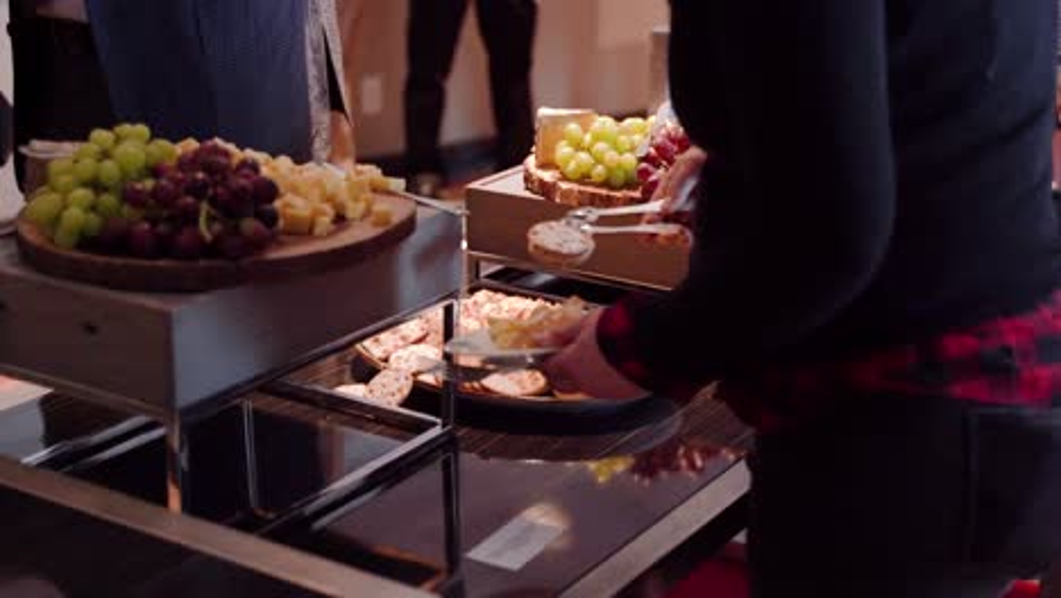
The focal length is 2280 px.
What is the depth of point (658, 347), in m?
1.995
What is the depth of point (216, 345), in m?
2.200
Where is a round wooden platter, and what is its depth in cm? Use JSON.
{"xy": [225, 272], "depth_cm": 222.0}
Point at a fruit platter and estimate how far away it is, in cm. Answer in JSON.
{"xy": [202, 214], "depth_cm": 224.0}
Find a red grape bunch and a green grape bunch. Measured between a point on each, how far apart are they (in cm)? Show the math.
Red grape bunch: pixel (196, 209), depth ≈ 224.4 cm
Green grape bunch: pixel (96, 182), depth ≈ 229.2 cm
Gap across the image ≈ 11.1 cm
Depth gap = 229.2 - 224.4 = 4.8 cm
Total distance = √(gap across the image² + depth gap²) = √(11.1² + 4.8²) = 12.1 cm
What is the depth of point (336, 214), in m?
2.421
